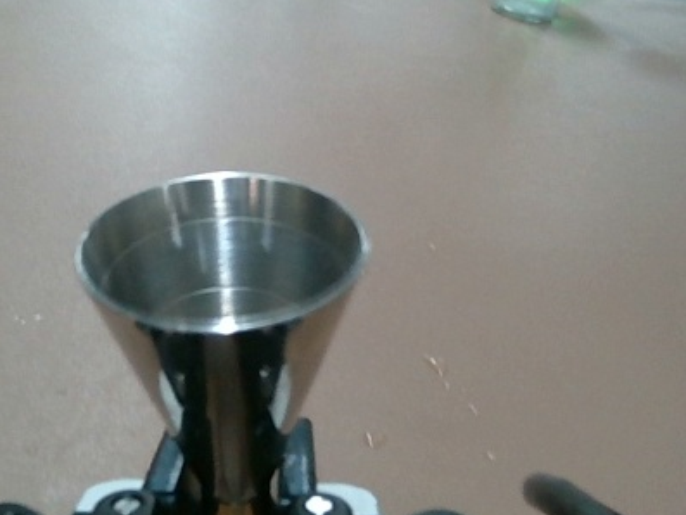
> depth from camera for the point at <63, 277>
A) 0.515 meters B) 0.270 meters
B)
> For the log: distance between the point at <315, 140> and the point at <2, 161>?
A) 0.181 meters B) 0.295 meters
A)
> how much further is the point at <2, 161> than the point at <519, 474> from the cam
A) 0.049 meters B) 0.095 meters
B)
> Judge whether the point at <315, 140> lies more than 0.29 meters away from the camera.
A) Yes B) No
A)
